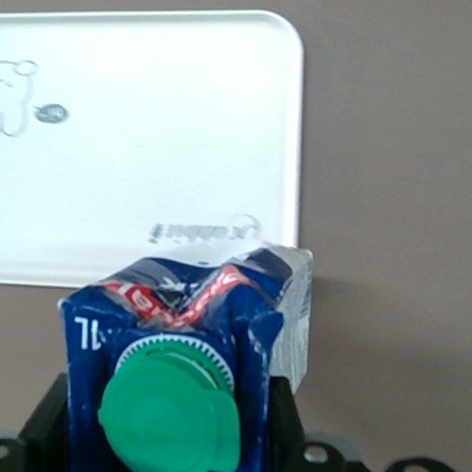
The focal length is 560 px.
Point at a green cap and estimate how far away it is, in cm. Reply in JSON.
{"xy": [169, 412], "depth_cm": 12.0}
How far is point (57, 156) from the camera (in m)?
0.468
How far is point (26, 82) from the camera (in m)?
0.471
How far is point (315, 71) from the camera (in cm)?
43.9
